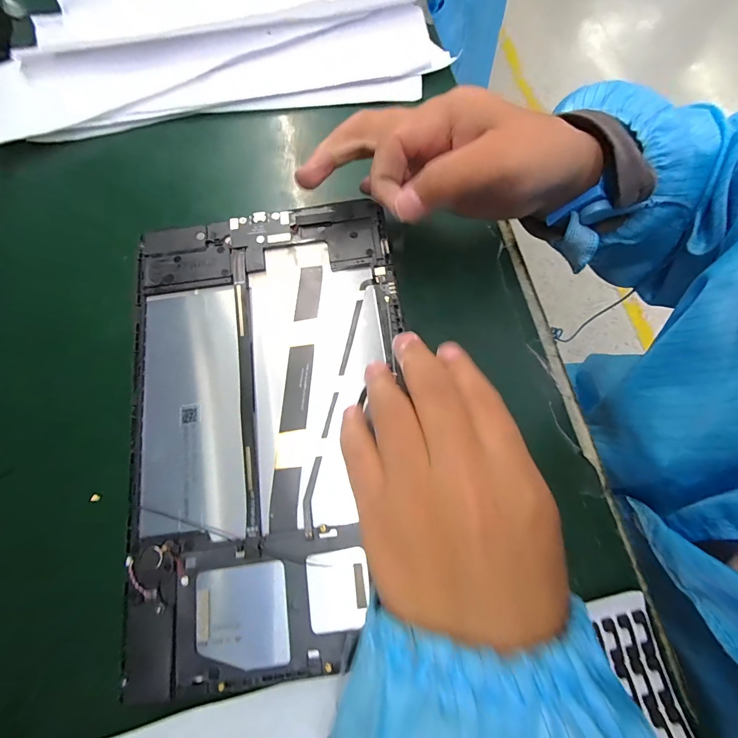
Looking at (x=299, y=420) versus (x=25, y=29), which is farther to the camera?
(x=25, y=29)

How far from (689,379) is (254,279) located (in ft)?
0.767

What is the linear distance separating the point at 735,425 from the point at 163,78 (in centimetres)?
42.0

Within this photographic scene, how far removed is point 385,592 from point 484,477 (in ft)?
0.166

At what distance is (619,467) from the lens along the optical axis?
0.708ft

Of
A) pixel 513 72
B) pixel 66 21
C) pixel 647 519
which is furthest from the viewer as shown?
pixel 513 72

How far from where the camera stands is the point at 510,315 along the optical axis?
0.741ft

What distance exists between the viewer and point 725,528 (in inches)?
6.27

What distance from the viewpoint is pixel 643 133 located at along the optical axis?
184 millimetres

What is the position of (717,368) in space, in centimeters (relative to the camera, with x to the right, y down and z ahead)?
(16.3, 0.0, 16.8)

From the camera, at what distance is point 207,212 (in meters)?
0.262

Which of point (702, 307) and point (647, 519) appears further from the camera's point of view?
point (647, 519)

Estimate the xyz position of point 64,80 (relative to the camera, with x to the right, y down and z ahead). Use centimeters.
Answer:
(-23.5, -22.2, 27.6)

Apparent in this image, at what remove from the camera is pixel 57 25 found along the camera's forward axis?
0.302m

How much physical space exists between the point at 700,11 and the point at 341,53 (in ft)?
7.005

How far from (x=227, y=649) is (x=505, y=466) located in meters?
0.148

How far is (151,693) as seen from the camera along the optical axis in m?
0.153

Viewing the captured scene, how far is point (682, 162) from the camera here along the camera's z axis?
0.190 m

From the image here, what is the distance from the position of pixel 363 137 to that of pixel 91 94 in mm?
244

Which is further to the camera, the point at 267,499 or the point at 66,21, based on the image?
the point at 66,21

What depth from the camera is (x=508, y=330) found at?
226mm

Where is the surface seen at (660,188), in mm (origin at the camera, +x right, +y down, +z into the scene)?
(160, -99, 197)

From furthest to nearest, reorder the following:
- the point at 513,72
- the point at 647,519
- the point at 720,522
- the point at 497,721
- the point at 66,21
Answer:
the point at 513,72
the point at 66,21
the point at 647,519
the point at 720,522
the point at 497,721
